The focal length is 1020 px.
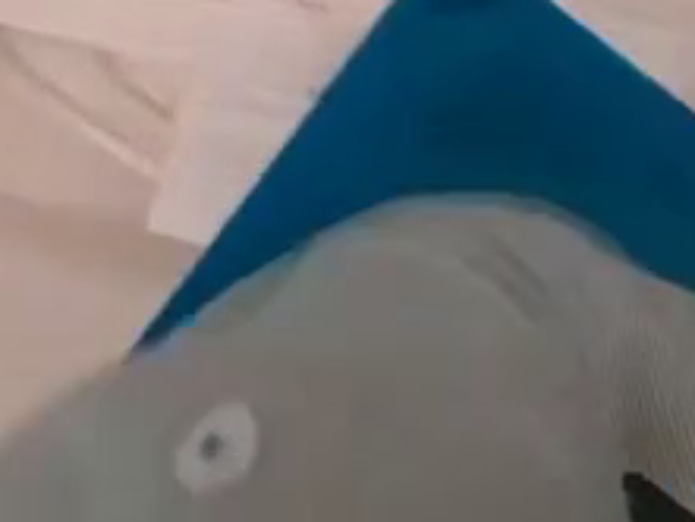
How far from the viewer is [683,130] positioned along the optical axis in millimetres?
233

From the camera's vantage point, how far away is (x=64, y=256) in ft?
1.003

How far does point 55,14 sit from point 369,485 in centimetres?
26.1

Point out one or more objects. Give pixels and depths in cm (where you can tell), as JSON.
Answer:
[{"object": "blue tray", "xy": [561, 121], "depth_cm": 23.7}, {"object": "tan hat", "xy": [404, 432]}]

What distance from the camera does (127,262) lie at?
30.3 centimetres

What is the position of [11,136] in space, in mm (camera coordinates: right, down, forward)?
(-94, -35, 312)

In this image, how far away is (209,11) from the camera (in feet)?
1.008

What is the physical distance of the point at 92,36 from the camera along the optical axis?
0.312 metres

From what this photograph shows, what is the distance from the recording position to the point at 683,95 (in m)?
0.285

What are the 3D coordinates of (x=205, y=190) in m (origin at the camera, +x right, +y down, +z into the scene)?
(-0.039, -0.019, 0.302)

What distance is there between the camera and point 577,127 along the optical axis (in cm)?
23.6

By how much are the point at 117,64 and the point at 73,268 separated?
60 millimetres

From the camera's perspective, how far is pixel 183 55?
0.307 m
